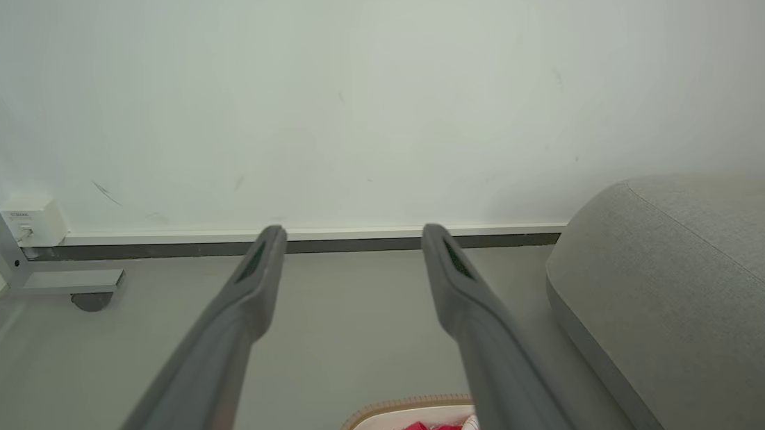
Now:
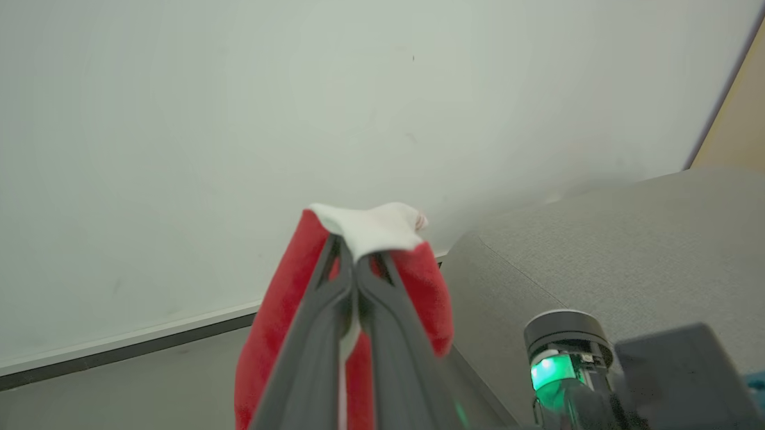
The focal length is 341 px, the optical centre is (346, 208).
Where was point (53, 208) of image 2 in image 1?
[200, 91]
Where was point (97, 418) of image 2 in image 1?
[204, 297]
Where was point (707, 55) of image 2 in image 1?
out of view
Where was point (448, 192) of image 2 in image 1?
[584, 151]
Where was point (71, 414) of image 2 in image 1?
[182, 288]
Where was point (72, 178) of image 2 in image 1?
[221, 64]
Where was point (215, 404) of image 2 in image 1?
[307, 310]
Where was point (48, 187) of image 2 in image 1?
[200, 69]
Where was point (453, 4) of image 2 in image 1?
out of view
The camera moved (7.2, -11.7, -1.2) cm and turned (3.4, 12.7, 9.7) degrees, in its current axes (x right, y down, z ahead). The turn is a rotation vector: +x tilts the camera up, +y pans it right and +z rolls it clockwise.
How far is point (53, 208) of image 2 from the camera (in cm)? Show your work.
Same point in image 1: (200, 91)
Lens distortion: too large to triangulate
Depth by eye ≈ 54.8 cm
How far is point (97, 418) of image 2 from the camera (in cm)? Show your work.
Same point in image 1: (204, 297)
Lens distortion: too large to triangulate
Depth by eye ≈ 62.1 cm
